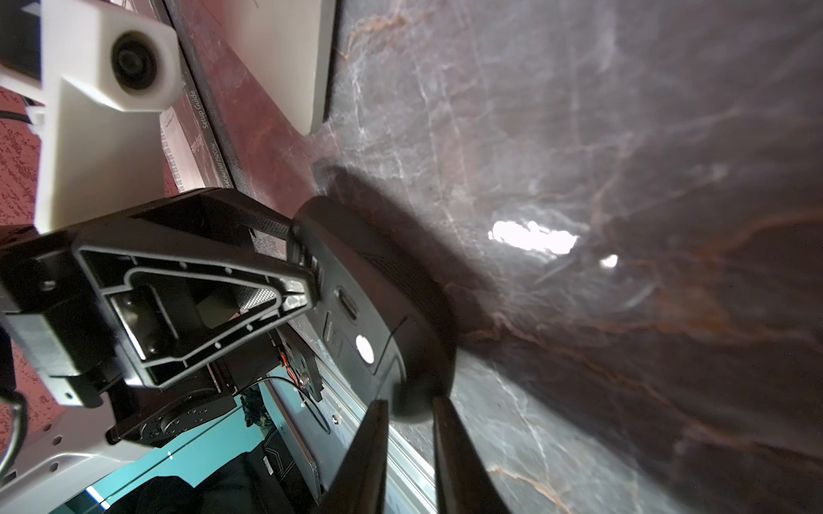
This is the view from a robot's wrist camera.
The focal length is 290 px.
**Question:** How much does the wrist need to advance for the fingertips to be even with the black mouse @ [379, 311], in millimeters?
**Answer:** Approximately 13 millimeters.

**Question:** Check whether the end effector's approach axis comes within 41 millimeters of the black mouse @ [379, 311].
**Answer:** Yes.

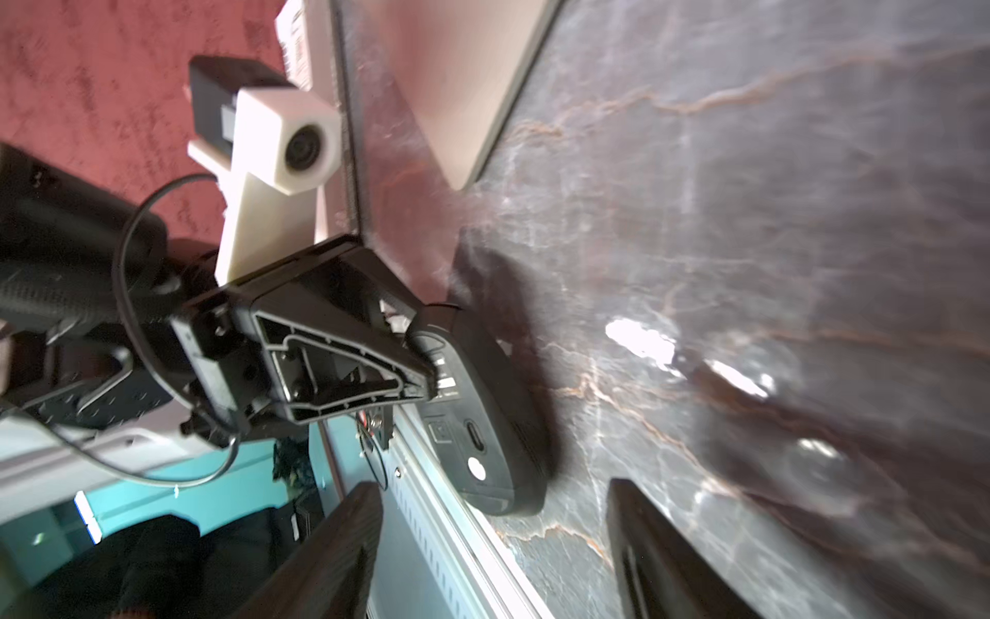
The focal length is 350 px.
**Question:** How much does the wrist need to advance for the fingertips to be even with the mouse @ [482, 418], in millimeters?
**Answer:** Approximately 44 millimeters.

